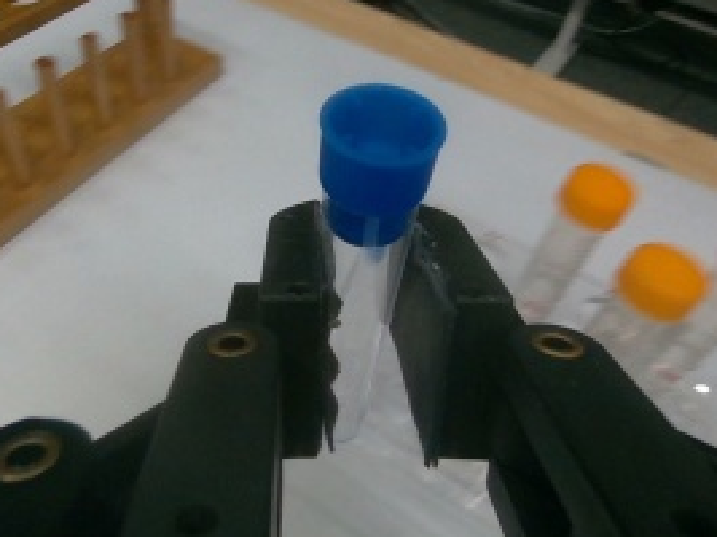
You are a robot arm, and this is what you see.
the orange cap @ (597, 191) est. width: 0.8 in.
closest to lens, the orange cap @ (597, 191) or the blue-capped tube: The blue-capped tube.
